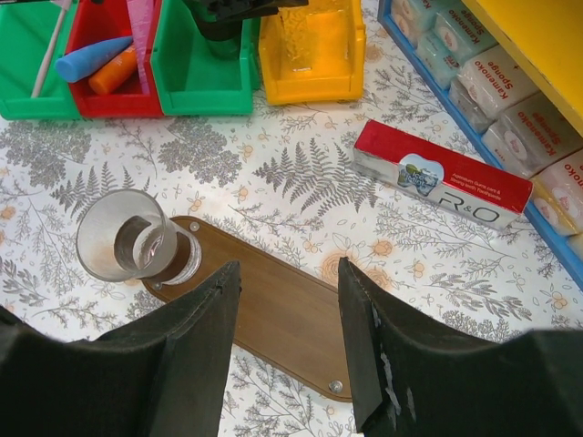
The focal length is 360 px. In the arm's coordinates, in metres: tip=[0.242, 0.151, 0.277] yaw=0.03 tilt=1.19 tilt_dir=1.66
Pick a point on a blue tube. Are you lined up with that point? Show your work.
Blue tube: at (82, 63)
Going straight down, the gripper lands at: (322, 310)
Error right in the image ≈ -0.284 m
Error up in the image ≈ 0.292 m
Image right, in the arm's axes = (cos(yaw), sin(yaw)) = (cos(0.03), sin(0.03)) = (1.000, 0.030)
Image up, in the arm's axes = (-sin(yaw), cos(yaw)) = (-0.030, 1.000)
Move = error right * image right + error up * image up = -0.284 * (1.000, 0.030) + 0.292 * (-0.030, 1.000) = (-0.293, 0.283) m
New position = tip + move = (0.242, 0.151) + (-0.293, 0.283) = (-0.051, 0.434) m
Length of the move = sqrt((-0.293)^2 + 0.283^2) = 0.407 m
Lined up (within 0.02 m)? 0.407 >= 0.02, so no
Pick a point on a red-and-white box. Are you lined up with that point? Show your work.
Red-and-white box: at (490, 196)
Going straight down, the gripper lands at: (322, 310)
Error right in the image ≈ 0.175 m
Error up in the image ≈ 0.111 m
Image right, in the arm's axes = (cos(yaw), sin(yaw)) = (cos(0.03), sin(0.03)) = (1.000, 0.030)
Image up, in the arm's axes = (-sin(yaw), cos(yaw)) = (-0.030, 1.000)
Move = error right * image right + error up * image up = 0.175 * (1.000, 0.030) + 0.111 * (-0.030, 1.000) = (0.172, 0.116) m
New position = tip + move = (0.242, 0.151) + (0.172, 0.116) = (0.414, 0.267) m
Length of the move = sqrt(0.172^2 + 0.116^2) = 0.207 m
Lined up (within 0.02 m)? 0.207 >= 0.02, so no
